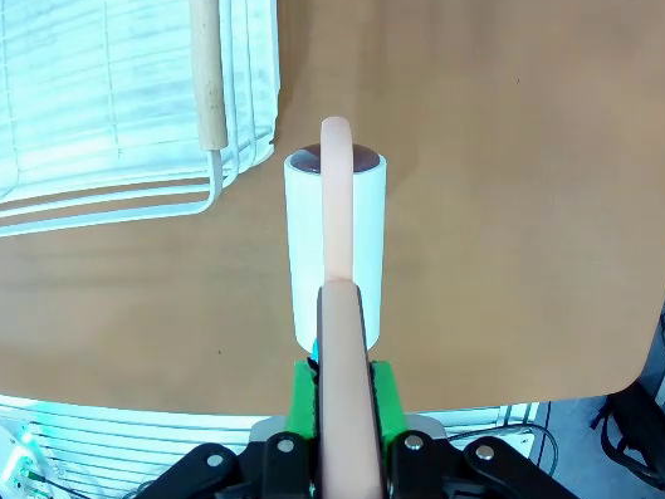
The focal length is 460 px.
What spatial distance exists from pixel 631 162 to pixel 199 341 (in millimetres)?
432

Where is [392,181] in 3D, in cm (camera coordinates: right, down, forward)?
(4.7, -5.4, 35.5)

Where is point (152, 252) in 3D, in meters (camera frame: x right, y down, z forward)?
(-0.161, 0.001, 0.388)

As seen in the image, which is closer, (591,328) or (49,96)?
(49,96)

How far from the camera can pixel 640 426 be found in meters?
1.212

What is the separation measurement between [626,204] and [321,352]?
1.135 ft

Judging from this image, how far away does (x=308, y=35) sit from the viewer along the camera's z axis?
31.3 cm

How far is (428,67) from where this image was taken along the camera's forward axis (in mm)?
317

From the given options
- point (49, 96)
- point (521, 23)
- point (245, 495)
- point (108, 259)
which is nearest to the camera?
point (245, 495)

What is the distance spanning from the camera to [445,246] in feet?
1.228

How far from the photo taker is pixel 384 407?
12.0 cm

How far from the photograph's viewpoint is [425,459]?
96 mm

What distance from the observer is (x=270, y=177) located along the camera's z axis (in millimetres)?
358

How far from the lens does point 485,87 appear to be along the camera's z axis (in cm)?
32.0

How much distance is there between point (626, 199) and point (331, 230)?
0.321 meters

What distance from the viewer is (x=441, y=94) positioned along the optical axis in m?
0.325

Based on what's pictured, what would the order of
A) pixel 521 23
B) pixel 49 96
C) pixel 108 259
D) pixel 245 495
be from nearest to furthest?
pixel 245 495 < pixel 521 23 < pixel 49 96 < pixel 108 259

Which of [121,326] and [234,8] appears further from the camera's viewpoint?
[121,326]

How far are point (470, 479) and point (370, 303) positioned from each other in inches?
3.92

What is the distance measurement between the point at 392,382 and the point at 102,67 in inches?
13.49

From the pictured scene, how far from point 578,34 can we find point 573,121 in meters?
0.073

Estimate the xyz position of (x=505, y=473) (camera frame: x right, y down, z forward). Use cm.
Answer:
(3.9, 5.1, 9.1)

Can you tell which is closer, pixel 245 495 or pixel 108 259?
pixel 245 495
